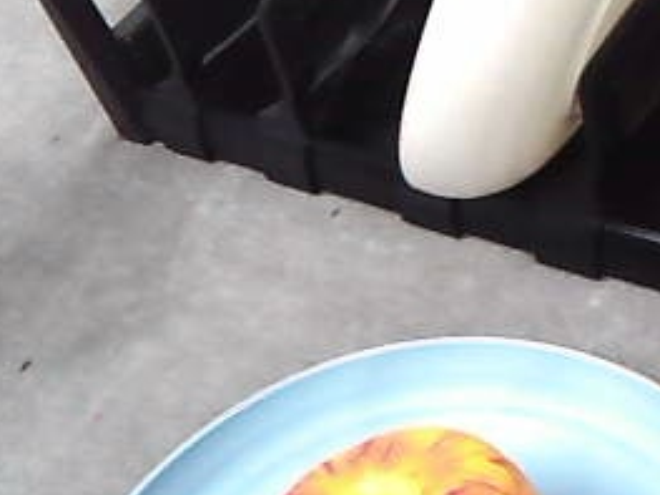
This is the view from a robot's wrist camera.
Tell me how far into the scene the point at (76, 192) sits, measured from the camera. Approximately 46.6 centimeters.
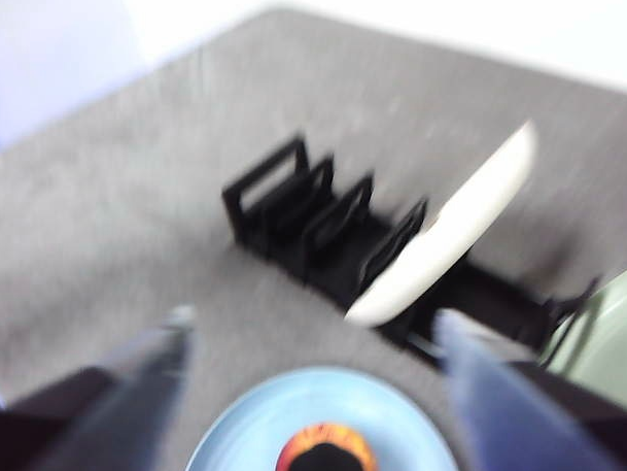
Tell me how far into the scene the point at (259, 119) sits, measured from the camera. Approximately 69.1 centimeters.
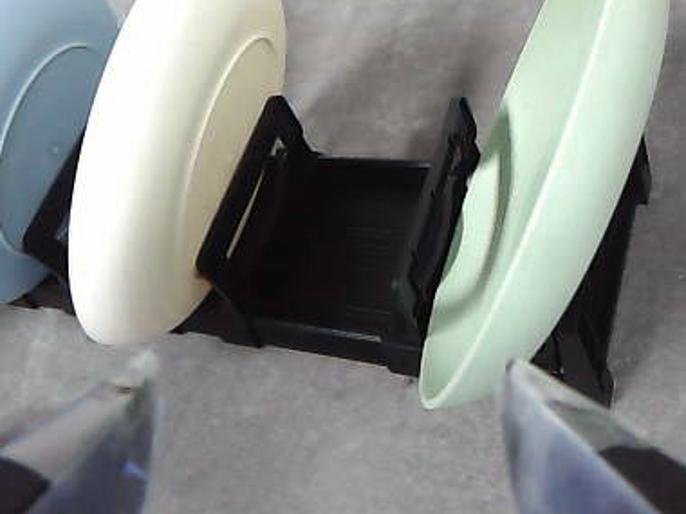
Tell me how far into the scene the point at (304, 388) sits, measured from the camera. Approximately 40.6 centimeters.
